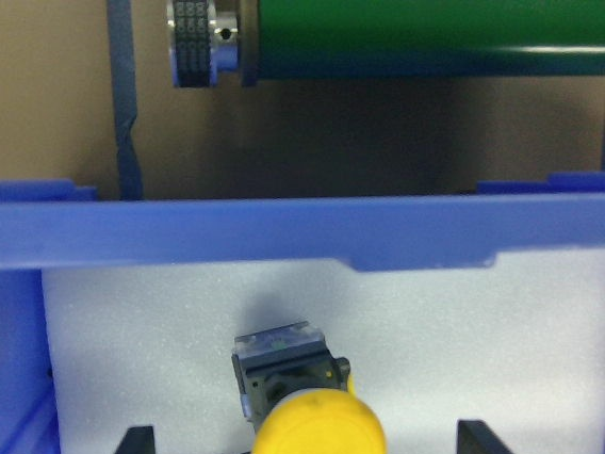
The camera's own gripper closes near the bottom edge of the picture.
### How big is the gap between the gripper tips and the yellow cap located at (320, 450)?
0.8 inches.

